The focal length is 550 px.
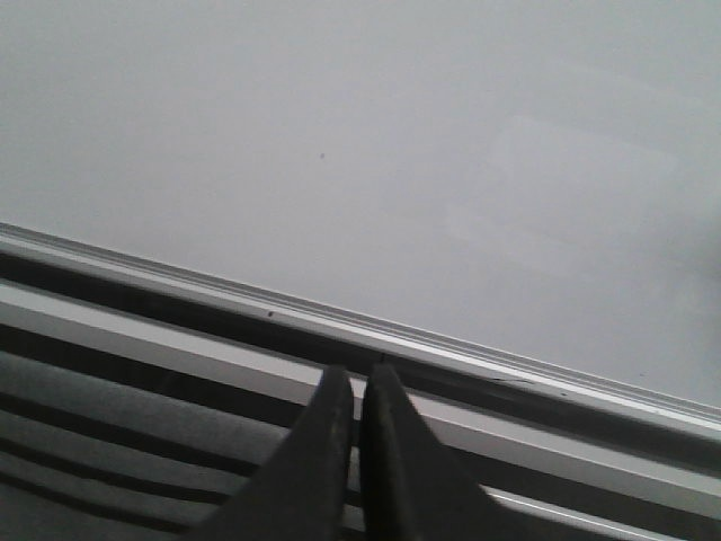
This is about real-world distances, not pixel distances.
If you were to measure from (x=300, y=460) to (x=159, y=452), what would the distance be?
341 millimetres

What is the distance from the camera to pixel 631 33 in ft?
0.723

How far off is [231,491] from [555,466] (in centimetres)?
21.3

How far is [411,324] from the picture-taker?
30.1 cm

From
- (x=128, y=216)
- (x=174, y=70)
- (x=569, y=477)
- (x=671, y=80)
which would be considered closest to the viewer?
(x=671, y=80)

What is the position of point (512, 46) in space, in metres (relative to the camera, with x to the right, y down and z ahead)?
(0.062, -0.082, 0.229)

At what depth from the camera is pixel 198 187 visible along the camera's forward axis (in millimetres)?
282

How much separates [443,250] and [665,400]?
0.144 metres

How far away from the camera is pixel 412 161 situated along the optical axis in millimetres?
258

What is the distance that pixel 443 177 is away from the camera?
0.851ft

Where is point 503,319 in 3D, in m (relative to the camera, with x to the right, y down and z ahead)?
(0.074, 0.037, 0.290)

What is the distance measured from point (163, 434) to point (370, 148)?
0.242 metres

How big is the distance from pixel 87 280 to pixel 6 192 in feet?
0.206

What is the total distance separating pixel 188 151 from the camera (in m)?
0.274

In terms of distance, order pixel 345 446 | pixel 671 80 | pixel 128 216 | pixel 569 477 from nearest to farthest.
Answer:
pixel 345 446, pixel 671 80, pixel 128 216, pixel 569 477

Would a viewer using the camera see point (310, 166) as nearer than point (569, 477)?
Yes

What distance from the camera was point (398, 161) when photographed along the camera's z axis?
26.0cm

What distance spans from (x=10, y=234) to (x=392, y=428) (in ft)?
0.996

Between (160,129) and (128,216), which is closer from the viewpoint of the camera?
(160,129)

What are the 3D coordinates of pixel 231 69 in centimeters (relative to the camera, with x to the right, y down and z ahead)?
(-5.8, -8.0, 25.1)

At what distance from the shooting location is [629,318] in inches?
10.97

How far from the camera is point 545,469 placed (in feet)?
1.075

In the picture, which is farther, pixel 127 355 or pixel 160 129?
pixel 127 355
